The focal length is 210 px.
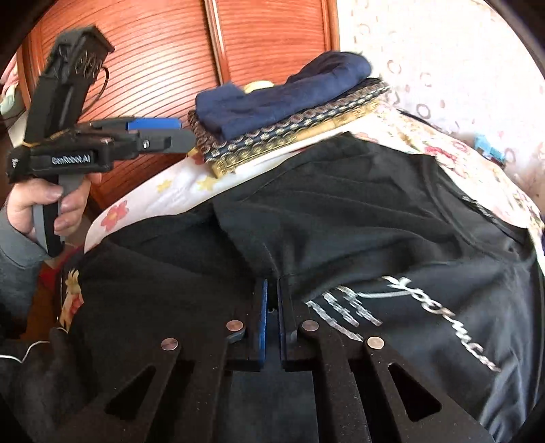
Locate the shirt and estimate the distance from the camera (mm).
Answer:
[340,222], 155 mm

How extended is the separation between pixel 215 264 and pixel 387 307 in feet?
0.392

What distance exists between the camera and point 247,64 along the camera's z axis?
1.859 ft

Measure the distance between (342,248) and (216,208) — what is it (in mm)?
102

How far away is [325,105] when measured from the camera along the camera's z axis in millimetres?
210

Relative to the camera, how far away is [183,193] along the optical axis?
9.22 inches

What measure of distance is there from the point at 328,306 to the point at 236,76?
767mm

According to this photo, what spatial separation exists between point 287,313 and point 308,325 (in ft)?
0.039

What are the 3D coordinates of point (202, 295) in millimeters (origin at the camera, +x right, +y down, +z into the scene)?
(-47, 41, 131)

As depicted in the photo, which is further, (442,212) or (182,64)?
(182,64)

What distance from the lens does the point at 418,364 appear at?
3.19 inches

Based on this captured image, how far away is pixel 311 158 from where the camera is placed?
0.683ft

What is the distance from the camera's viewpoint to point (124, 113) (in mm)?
457

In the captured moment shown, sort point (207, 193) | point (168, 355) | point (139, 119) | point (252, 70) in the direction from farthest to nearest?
point (252, 70) → point (207, 193) → point (139, 119) → point (168, 355)

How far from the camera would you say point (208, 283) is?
0.137 metres

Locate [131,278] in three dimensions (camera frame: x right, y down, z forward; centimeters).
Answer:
(-11.8, 3.8, 14.4)

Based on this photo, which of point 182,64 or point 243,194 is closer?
point 243,194

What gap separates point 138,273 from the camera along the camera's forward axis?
0.146 meters
